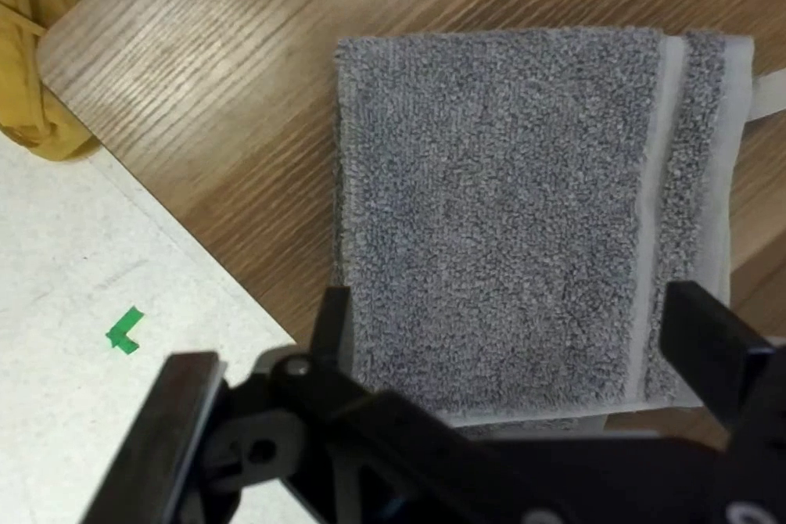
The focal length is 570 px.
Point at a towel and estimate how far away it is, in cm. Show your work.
Pixel: (499, 196)
Edges: (337, 229), (729, 233)
Apparent span = sqrt((729 - 337)^2 + (233 - 229)^2) = 392 px
Real span: about 17.7 cm
Distance from the camera = focal length * real span / apparent span = 570 * 17.7 / 392 = 25.7 cm
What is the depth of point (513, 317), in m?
0.270
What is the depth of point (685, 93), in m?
0.247
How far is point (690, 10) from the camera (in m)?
0.259
